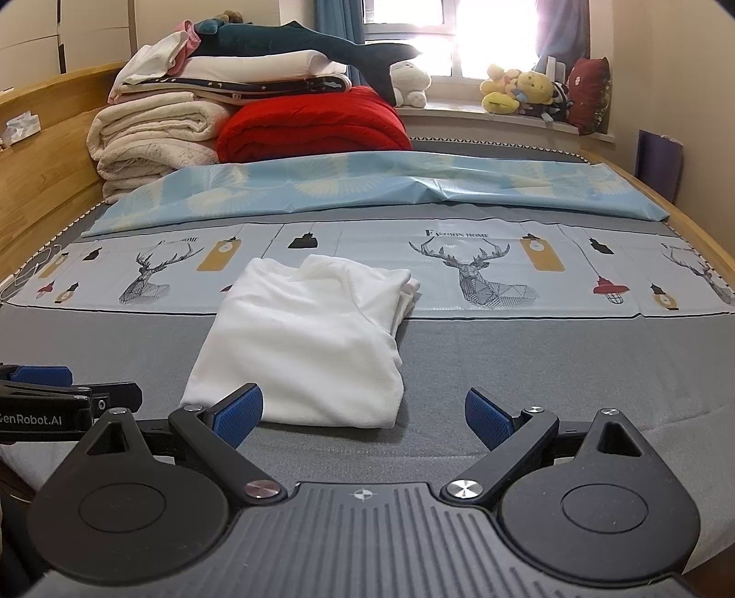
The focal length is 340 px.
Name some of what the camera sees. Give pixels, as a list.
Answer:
- purple bag (659, 157)

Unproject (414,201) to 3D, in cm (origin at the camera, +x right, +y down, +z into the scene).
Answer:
(11.4, -24.8, 76.6)

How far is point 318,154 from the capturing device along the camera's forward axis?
901 millimetres

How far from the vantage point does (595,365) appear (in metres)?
0.36

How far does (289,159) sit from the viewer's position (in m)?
0.89

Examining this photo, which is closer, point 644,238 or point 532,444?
point 532,444

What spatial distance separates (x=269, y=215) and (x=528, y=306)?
23.42 inches

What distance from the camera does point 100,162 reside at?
35.99 inches

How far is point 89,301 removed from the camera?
0.54 metres

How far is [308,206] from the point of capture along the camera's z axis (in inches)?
30.37

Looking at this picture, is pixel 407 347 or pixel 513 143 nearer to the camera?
pixel 407 347

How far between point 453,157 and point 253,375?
2.718 feet

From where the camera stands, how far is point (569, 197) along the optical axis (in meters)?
0.76

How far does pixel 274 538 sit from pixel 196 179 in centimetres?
105.3

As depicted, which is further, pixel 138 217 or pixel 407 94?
pixel 407 94

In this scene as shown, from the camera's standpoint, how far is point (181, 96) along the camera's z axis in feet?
2.77

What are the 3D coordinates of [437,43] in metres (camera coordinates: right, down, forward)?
(0.469, -1.704, 1.697)

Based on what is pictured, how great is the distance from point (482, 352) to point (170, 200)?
94.8cm
